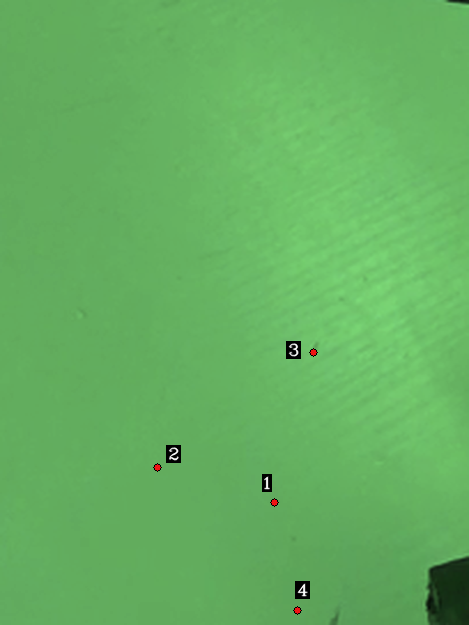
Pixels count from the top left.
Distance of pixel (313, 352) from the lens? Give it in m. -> About 0.336 m
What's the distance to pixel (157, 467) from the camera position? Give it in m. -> About 0.339 m
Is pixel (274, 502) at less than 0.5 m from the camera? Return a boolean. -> True
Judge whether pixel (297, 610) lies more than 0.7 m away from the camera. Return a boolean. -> False
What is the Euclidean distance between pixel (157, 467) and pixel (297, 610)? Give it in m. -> About 0.065 m
